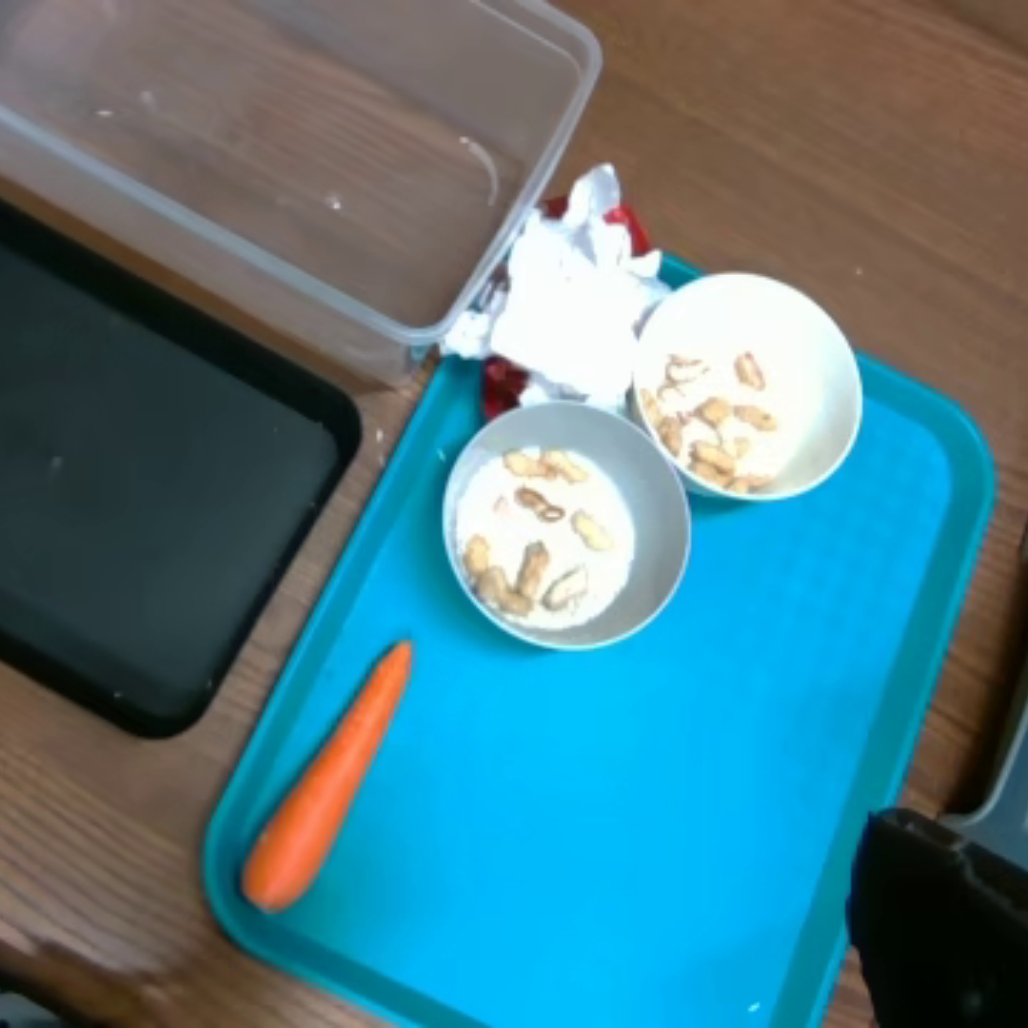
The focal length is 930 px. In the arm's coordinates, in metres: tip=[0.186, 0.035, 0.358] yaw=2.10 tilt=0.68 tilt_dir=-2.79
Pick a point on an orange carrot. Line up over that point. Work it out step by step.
Orange carrot: pixel (292, 843)
Spot straight below the gripper: (302, 738)
Offset right in the picture ≈ -0.003 m
Offset up in the picture ≈ -0.045 m
Picture right, in the arm's axes = (cos(yaw), sin(yaw)) = (cos(2.10), sin(2.10)) = (-0.505, 0.863)
Picture up, in the arm's axes = (-sin(yaw), cos(yaw)) = (-0.863, -0.505)
Move = offset right * picture right + offset up * picture up = -0.003 * (-0.505, 0.863) + (-0.045) * (-0.863, -0.505) = (0.040, 0.020) m
New position = tip + move = (0.186, 0.035) + (0.040, 0.020) = (0.226, 0.055) m
Distance to move = sqrt(0.040^2 + 0.020^2) = 0.045 m
Lined up before the move (within 0.02 m)? 0.045 >= 0.02, so no
